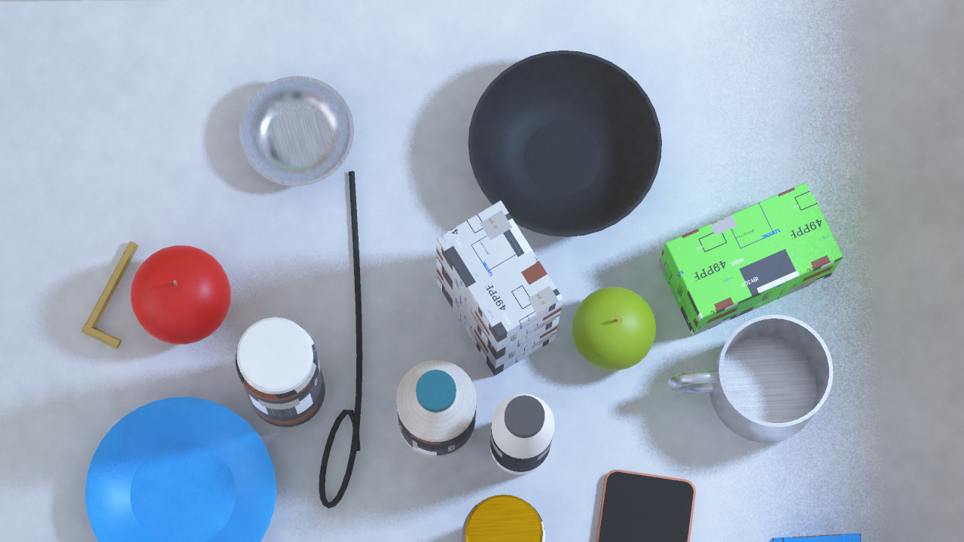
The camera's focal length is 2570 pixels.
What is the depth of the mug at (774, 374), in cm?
205.2
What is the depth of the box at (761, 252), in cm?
202.3
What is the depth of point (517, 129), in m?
2.086
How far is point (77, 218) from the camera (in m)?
2.072
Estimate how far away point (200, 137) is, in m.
2.088
